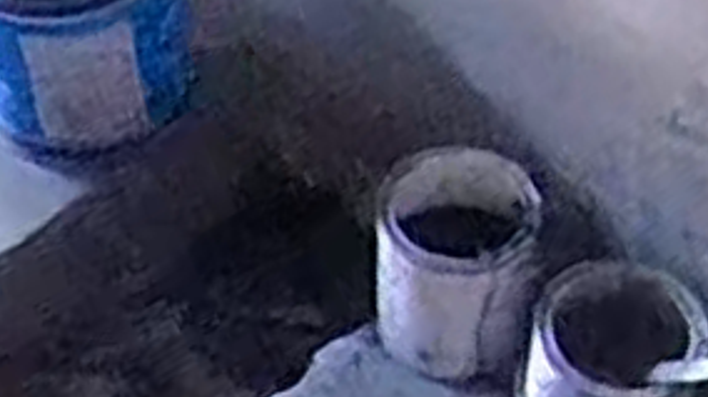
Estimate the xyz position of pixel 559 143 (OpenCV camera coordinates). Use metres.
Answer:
(0.249, -0.067, 1.803)

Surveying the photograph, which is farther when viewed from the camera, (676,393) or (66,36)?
(66,36)

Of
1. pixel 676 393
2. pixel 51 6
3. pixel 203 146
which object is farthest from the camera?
pixel 203 146

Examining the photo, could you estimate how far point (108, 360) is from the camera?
197.5 centimetres

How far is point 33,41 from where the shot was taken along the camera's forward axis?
1.784 meters

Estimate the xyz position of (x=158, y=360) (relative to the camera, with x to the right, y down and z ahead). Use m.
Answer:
(-0.258, 0.215, 1.991)

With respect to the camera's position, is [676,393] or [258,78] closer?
[676,393]

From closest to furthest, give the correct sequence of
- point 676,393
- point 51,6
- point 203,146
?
point 676,393 < point 51,6 < point 203,146

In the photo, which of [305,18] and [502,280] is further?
[305,18]

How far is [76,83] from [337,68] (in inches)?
14.31

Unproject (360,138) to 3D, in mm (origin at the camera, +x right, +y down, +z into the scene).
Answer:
(9, -82, 2065)

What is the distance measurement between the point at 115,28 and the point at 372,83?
0.362m

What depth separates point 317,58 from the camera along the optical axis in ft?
6.653

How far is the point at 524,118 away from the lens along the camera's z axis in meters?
1.843

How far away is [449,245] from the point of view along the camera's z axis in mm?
1574

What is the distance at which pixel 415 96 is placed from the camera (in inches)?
77.03

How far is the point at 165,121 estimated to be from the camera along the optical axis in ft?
6.335

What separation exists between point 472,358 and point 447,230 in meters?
0.148

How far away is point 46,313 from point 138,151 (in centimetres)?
23.9

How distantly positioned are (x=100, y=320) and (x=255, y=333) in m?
0.205

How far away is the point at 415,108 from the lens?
1.968 meters

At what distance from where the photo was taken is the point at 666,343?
4.906ft

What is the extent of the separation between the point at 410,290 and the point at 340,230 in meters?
0.404
